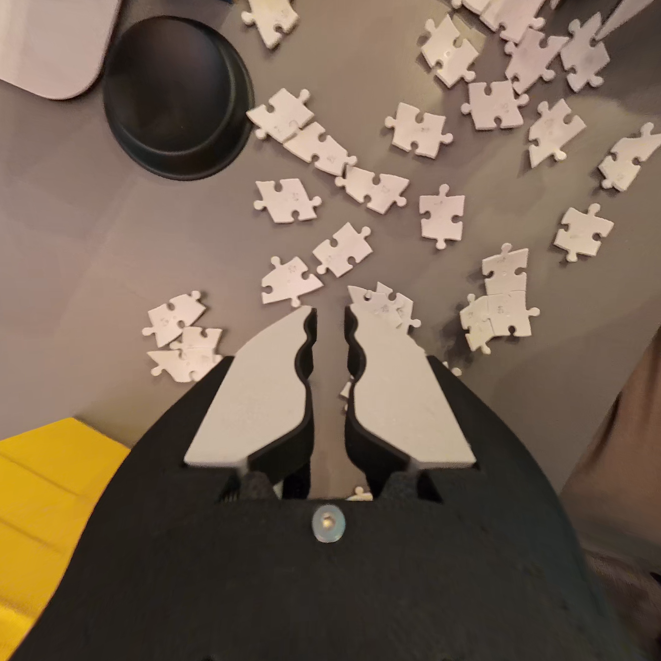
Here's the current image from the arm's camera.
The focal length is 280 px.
what is distance of the spot at [390, 103] to the camera 0.174 m
So is the table at [107, 229] further from the camera than 0.079 m, would you say? yes
How far back from the lens is the spot at [122, 326]? 0.187 m
Looking at this photo, what's the depth of the spot at [157, 280]? 0.184 m
Estimate the distance from the camera to the spot at [504, 206]. 0.182 m
